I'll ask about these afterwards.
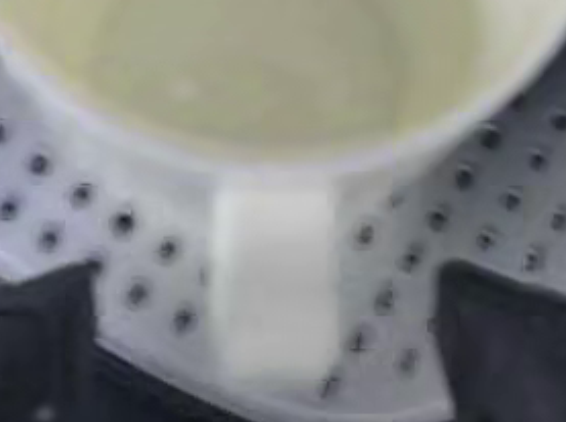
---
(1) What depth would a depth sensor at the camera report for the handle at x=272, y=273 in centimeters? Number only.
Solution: 14.9
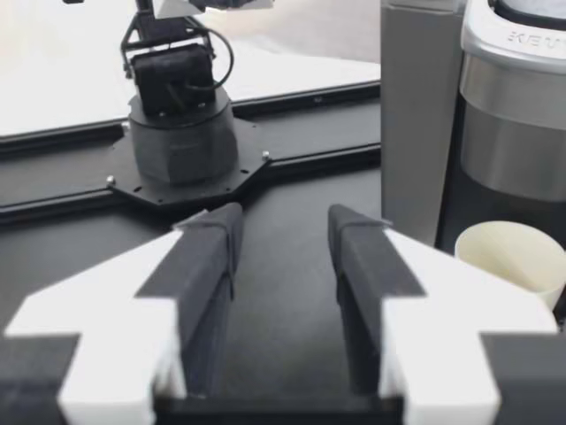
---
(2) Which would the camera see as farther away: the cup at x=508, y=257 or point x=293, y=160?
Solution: point x=293, y=160
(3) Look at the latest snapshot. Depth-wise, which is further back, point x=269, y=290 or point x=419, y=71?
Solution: point x=269, y=290
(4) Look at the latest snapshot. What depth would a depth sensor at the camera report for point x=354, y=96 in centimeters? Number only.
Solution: 85.4
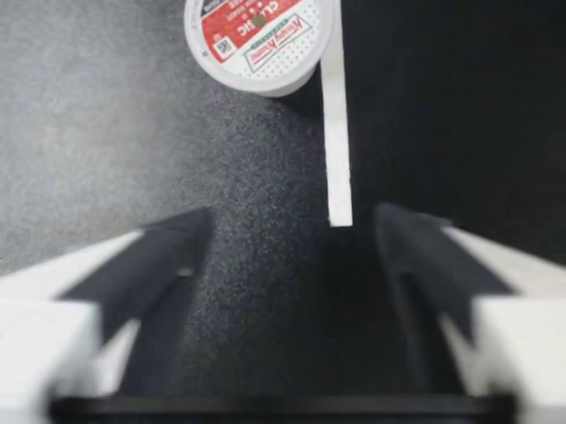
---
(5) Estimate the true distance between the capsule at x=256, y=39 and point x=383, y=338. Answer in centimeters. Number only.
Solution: 11.8
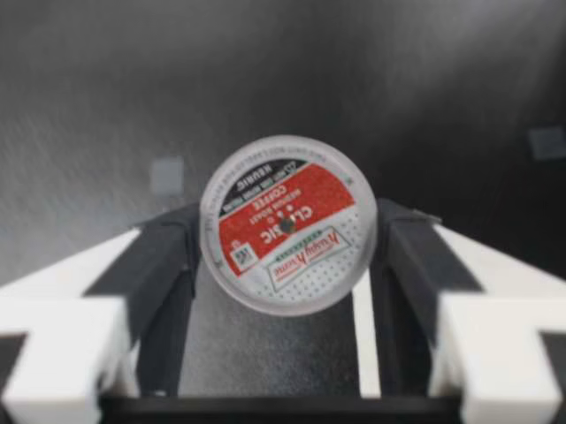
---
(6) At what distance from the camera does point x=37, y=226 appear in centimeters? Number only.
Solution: 31.0
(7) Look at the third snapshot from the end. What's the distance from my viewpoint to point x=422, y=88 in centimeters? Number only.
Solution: 40.4
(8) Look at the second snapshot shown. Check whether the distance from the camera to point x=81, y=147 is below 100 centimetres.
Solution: yes
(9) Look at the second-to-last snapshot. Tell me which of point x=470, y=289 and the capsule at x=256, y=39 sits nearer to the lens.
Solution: point x=470, y=289
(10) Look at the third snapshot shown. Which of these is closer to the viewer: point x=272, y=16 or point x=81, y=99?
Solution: point x=272, y=16
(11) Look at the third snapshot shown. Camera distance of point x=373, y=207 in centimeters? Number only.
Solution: 21.2
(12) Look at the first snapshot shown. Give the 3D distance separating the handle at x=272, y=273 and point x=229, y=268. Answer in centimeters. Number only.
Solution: 0.5
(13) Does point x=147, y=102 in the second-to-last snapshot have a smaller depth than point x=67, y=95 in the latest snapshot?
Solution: yes
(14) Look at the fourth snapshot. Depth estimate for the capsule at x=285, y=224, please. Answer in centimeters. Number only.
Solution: 12.1
